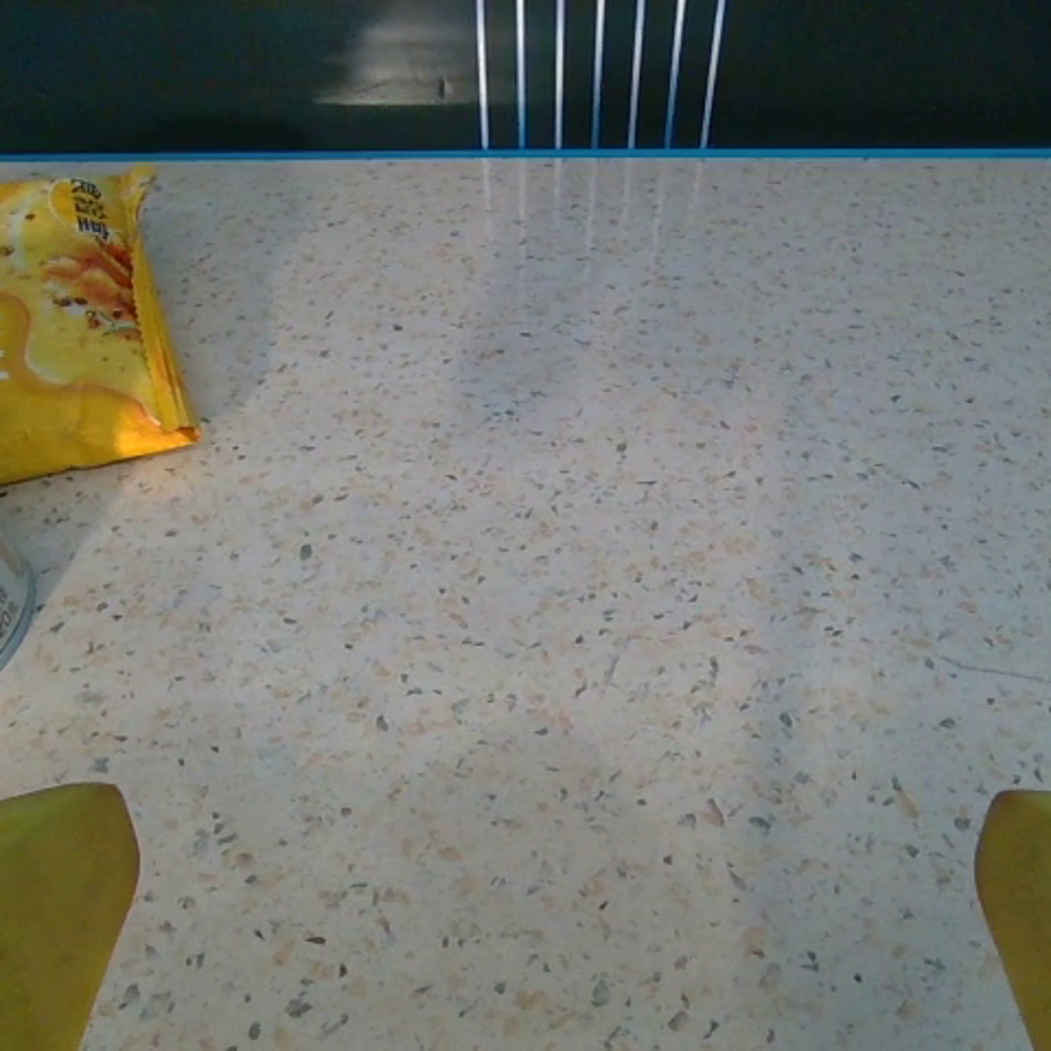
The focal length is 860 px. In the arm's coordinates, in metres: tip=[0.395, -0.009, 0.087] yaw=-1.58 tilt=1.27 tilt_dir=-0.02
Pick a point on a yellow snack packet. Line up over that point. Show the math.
Yellow snack packet: pixel (9, 296)
Spot straight below the gripper: (540, 1037)
Gap right in the image ≈ -0.158 m
Gap up in the image ≈ 0.177 m
Image right, in the arm's axes = (cos(yaw), sin(yaw)) = (cos(-1.58), sin(-1.58)) = (-0.009, -1.000)
Image up, in the arm's axes = (-sin(yaw), cos(yaw)) = (1.000, -0.009)
Move = gap right * image right + gap up * image up = -0.158 * (-0.009, -1.000) + 0.177 * (1.000, -0.009) = (0.178, 0.156) m
Target = tip + move = (0.395, -0.009) + (0.178, 0.156) = (0.573, 0.147) m
Distance to move = sqrt(0.178^2 + 0.156^2) = 0.237 m
Lined up before the move (within 0.02 m)? 0.237 >= 0.02, so no
